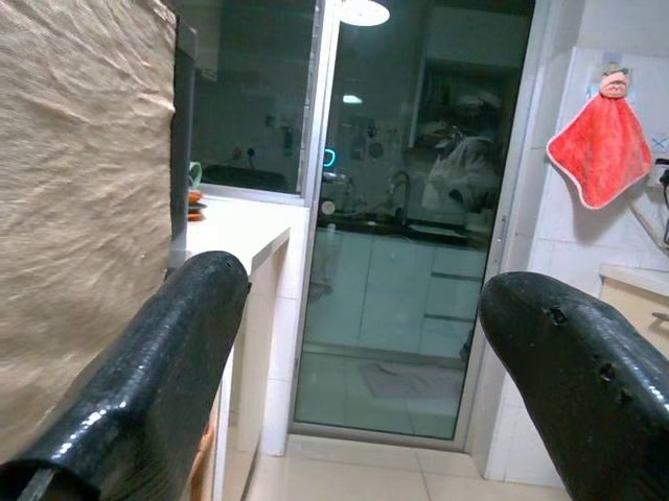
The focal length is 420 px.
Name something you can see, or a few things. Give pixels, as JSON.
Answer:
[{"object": "glass door", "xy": [398, 261]}]

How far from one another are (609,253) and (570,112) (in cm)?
37.6

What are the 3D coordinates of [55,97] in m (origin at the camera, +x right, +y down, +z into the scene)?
(-0.184, -0.099, 0.290)

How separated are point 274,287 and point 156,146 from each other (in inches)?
27.66

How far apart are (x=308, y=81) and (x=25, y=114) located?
920 mm

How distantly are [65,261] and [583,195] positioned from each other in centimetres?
110.6

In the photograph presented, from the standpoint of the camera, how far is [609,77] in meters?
1.030

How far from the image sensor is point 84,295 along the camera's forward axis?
1.109 ft

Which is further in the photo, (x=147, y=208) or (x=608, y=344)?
(x=147, y=208)

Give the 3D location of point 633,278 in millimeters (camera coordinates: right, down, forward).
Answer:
(736, 81, 1016)

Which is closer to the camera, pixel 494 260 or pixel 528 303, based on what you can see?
pixel 528 303

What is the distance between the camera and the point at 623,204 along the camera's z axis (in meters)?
1.073

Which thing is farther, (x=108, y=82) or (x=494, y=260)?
(x=494, y=260)

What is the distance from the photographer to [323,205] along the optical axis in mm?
1249

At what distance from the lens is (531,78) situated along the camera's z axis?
3.726 ft

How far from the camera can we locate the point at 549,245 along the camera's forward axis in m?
1.105

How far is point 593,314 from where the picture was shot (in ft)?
0.230

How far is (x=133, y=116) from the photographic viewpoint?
390mm
